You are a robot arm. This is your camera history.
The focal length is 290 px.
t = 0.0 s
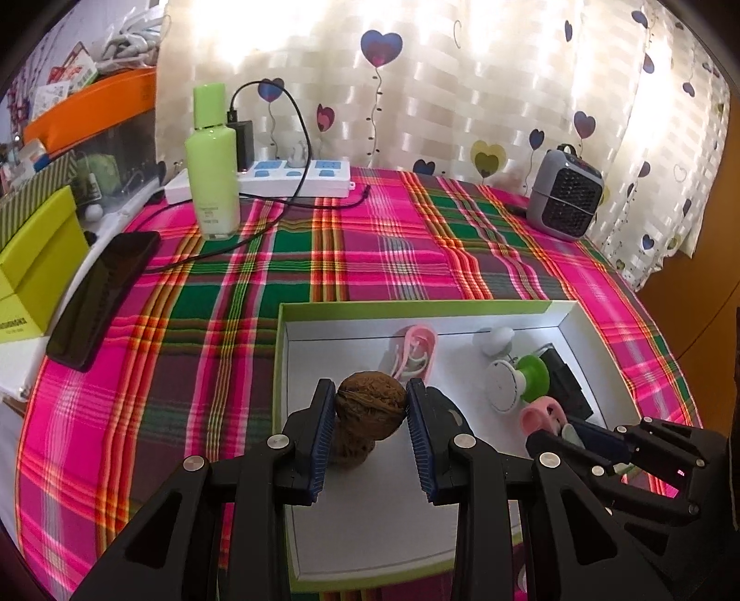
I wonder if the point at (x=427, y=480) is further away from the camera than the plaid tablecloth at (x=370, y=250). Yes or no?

No

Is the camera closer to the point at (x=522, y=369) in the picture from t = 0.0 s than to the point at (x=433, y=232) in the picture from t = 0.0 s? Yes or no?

Yes

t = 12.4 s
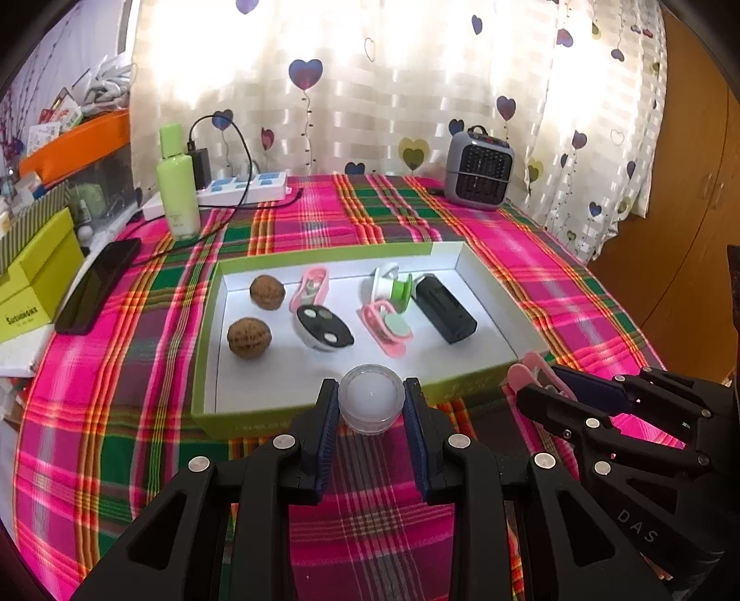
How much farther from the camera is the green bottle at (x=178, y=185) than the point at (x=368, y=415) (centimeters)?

15.2

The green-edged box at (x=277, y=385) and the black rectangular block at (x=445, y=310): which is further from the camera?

black rectangular block

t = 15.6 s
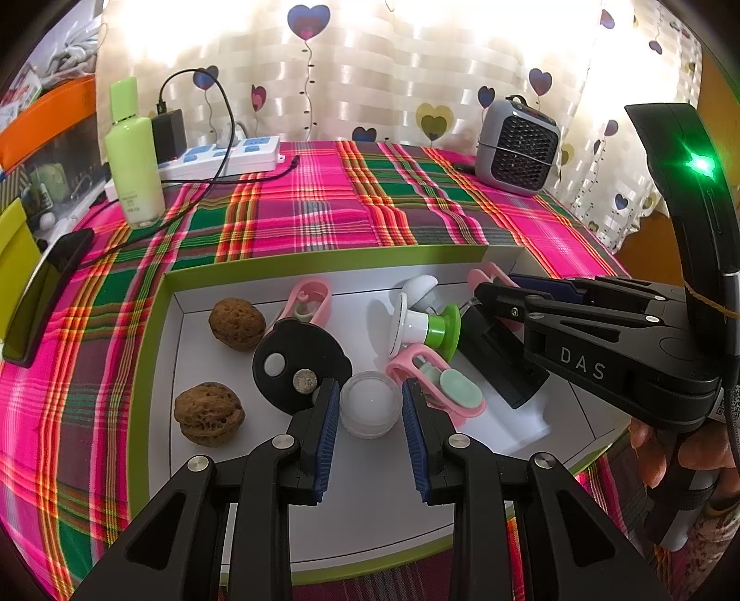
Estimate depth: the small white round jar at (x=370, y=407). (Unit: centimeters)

11.6

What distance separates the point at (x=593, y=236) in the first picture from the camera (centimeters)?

54.2

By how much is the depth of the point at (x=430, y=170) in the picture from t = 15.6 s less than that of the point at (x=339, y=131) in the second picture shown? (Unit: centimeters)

12.1

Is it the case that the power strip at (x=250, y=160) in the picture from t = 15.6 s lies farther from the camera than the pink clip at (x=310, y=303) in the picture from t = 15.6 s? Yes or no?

Yes

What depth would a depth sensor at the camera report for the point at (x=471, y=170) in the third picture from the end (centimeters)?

47.4

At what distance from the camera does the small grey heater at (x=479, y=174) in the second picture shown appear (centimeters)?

40.0

